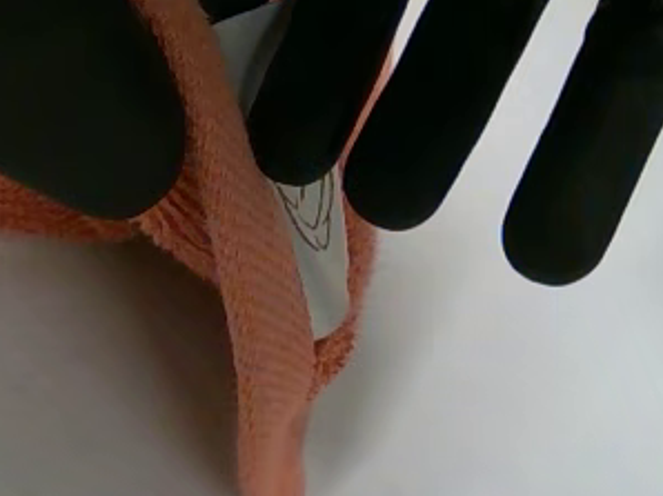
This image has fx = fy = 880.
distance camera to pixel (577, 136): 11.9cm
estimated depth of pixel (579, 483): 22.3cm
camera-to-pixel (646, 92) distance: 11.8cm
